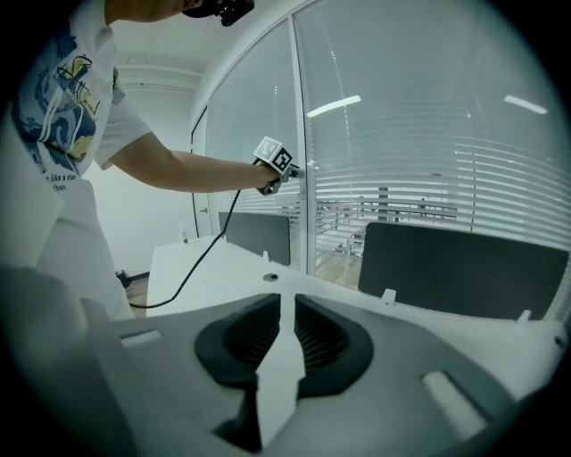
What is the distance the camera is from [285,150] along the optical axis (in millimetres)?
332

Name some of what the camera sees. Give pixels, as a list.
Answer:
- worktop (205, 259)
- blinds (445, 169)

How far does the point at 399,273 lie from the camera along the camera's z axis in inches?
12.11

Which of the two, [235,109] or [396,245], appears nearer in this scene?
[396,245]

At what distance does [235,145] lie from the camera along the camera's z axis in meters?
0.82

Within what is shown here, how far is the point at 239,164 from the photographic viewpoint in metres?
0.31

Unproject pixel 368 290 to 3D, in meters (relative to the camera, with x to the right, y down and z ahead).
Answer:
(0.271, 0.206, 0.376)

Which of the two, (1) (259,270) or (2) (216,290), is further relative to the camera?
(1) (259,270)

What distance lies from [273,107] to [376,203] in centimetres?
65.7

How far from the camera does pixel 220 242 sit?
1045mm

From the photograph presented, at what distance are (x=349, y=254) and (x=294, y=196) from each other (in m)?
0.31

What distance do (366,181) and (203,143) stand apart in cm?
167.8

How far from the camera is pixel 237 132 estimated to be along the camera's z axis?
0.78 metres

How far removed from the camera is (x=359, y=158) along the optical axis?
0.37 metres

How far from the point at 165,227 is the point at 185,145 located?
143.4 cm

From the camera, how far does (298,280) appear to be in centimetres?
52.7

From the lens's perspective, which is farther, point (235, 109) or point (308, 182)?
point (235, 109)

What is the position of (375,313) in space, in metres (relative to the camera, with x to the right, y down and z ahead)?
(0.259, 0.250, 0.309)
